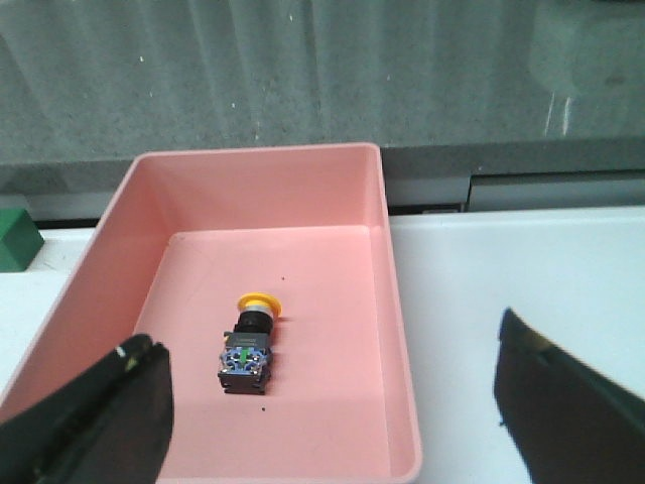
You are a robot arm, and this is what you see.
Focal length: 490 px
Query: If the hand keeps moving straight where it points, how far until the fingertips are level with the pink bin at (203, 229)? (in centimeters)
Result: Around 41.1 centimetres
Query: How far does the pink bin at (203, 229) sit to either side of the jaws? (in centimeters)
Result: Left: 13.4 centimetres
